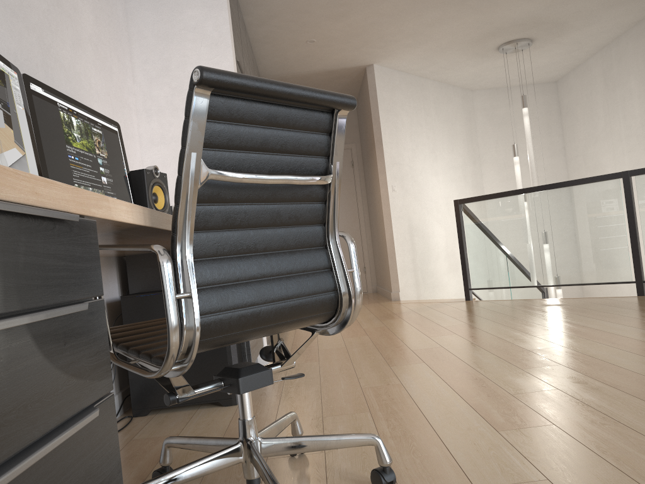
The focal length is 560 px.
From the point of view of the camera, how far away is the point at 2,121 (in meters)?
1.52

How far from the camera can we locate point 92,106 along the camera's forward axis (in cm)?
259

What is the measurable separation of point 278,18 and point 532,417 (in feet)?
13.4

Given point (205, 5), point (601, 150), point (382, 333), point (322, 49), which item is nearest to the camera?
point (205, 5)

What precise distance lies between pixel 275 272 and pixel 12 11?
144cm

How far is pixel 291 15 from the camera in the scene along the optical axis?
484cm

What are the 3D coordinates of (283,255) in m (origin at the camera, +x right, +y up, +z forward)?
(-0.09, -0.03, 1.35)

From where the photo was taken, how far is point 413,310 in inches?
205

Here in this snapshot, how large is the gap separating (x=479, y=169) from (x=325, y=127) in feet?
22.8

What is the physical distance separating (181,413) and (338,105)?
1.62 m

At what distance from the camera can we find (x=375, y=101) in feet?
20.9

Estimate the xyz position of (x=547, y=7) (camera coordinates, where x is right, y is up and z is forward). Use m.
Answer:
(2.13, 2.22, 5.29)

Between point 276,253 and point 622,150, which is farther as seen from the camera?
point 622,150

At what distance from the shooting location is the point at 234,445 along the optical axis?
1368 millimetres

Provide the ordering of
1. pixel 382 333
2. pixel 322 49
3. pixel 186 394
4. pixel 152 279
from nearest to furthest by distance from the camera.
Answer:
pixel 186 394 → pixel 152 279 → pixel 382 333 → pixel 322 49

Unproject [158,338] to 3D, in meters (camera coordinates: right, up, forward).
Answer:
(-0.39, -0.23, 1.33)

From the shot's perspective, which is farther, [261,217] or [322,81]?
[322,81]

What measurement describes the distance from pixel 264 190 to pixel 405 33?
4.77 m

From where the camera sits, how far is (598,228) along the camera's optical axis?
4635mm

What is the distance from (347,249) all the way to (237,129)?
6.72 meters

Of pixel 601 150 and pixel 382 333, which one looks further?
pixel 601 150

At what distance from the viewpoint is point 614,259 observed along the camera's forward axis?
4.57 metres

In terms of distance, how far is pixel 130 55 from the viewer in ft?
10.9
